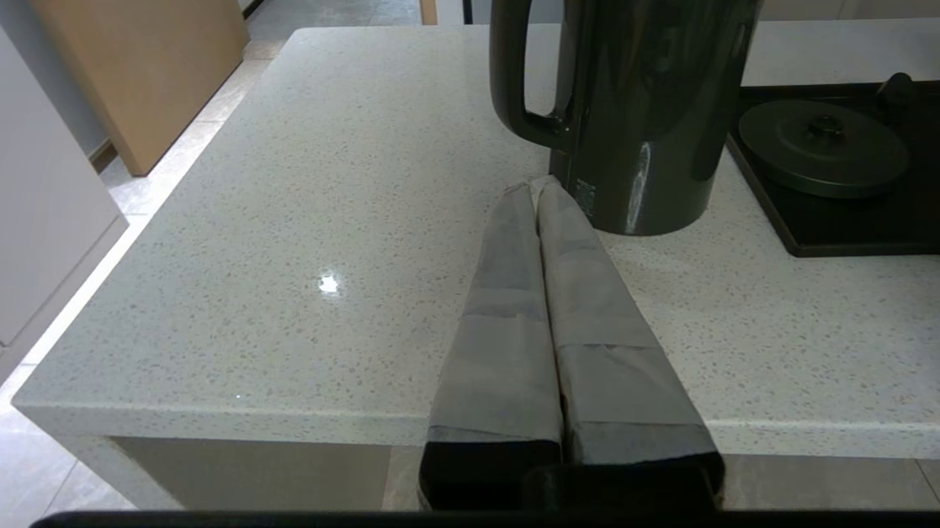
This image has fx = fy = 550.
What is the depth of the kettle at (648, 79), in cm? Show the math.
Actual size: about 17.2 cm
Opposite edges: (490, 79), (741, 79)
Apparent size = 741 - 490 = 251 px
Depth = focal length * actual size / apparent size = 550 * 17.2 / 251 = 37.7 cm
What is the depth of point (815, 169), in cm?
47.7
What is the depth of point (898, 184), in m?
0.48
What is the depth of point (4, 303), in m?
1.57
